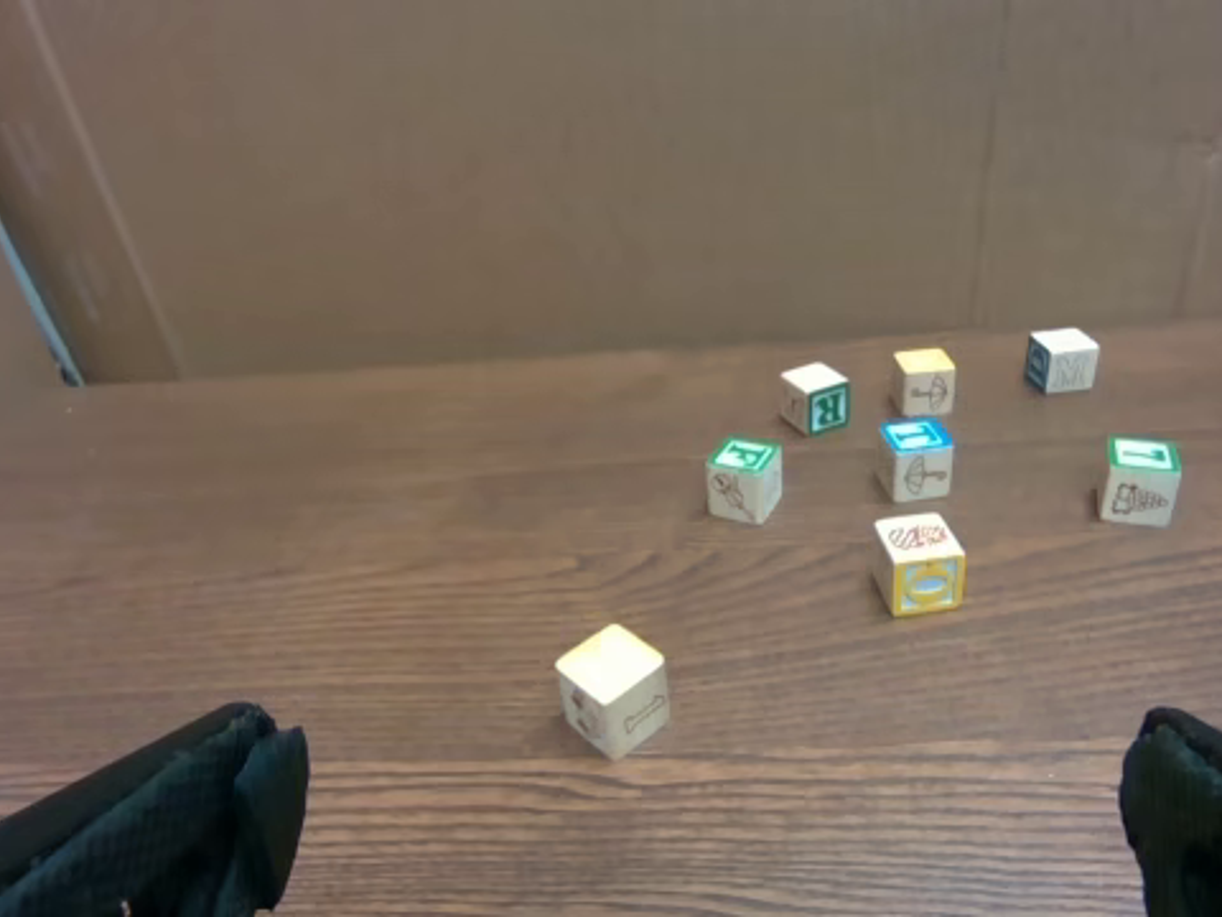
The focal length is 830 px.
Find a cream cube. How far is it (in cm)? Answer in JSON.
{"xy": [612, 671], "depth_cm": 29.7}
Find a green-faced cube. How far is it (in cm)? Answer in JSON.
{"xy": [1144, 459], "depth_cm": 38.5}
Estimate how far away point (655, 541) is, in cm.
41.6
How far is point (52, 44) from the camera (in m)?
0.57
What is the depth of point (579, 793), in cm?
29.0
